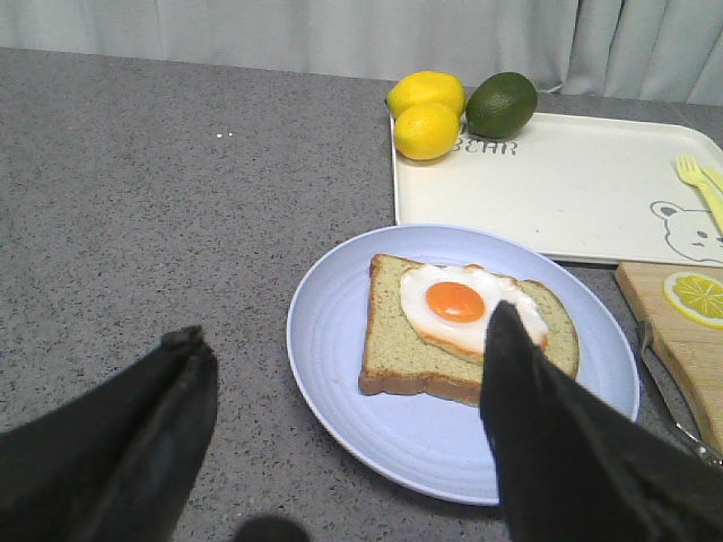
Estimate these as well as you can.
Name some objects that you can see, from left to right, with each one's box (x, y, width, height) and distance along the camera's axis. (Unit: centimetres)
light blue plate: [287, 225, 352, 280], 33.2 cm
bread slice: [358, 254, 222, 151], 34.9 cm
yellow lemon: [386, 71, 79, 48], 59.2 cm
white tray: [392, 113, 331, 153], 56.5 cm
yellow lemon: [394, 103, 66, 57], 55.1 cm
fried egg: [400, 264, 149, 98], 37.1 cm
wooden cutting board: [616, 262, 107, 189], 38.7 cm
lemon slice: [663, 272, 60, 57], 42.6 cm

